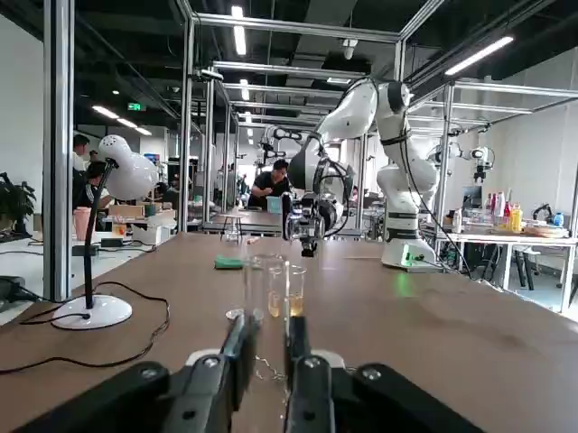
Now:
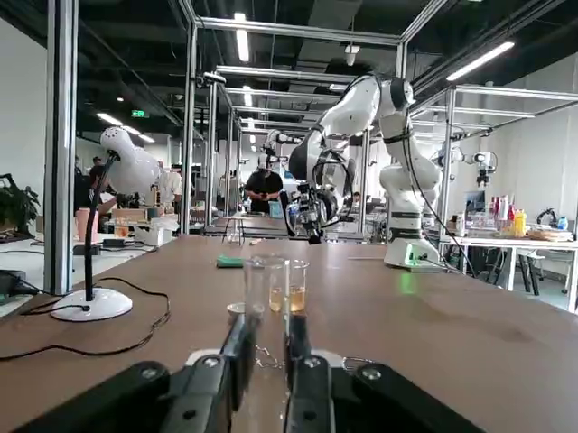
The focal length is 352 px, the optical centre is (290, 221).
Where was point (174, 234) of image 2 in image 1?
[172, 232]
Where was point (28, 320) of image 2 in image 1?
[29, 330]
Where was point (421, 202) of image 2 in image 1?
[418, 203]
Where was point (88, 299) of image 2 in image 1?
[87, 306]
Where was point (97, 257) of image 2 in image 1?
[95, 258]
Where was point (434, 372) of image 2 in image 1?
[429, 381]
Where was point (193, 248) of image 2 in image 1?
[191, 248]
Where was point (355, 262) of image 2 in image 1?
[352, 262]
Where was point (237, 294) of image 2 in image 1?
[236, 297]
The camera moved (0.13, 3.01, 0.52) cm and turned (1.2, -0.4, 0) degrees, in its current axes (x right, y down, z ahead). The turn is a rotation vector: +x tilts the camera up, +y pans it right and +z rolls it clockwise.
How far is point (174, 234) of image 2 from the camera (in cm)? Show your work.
In image 1: (172, 232)
Lens distortion: small
Corrected for the turn = (172, 232) rotated by (-1.2, 0.4, 0) degrees = (175, 239)
Disparity in y = 239 - 234 = 5 px, too small to triangulate
Depth by eye ≈ 195.0 cm
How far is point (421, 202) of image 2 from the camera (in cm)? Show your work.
In image 1: (418, 203)
Lens distortion: small
Corrected for the turn = (418, 203) rotated by (-1.2, 0.4, 0) degrees = (421, 210)
Disparity in y = 210 - 202 = 8 px, too small to triangulate
Depth by eye ≈ 132.1 cm
